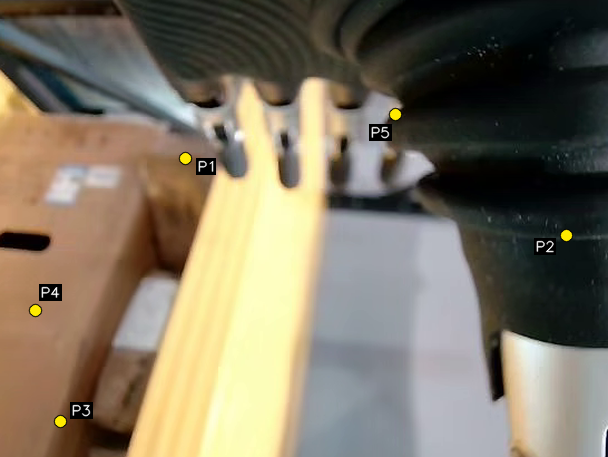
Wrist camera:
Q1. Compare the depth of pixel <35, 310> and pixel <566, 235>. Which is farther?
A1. Pixel <35, 310>

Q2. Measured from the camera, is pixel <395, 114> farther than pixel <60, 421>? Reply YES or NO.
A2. NO

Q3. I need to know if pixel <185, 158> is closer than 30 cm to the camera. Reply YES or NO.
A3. NO

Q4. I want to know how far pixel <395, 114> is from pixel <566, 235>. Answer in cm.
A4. 3.8 cm

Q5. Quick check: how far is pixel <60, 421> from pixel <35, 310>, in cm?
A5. 14.1 cm

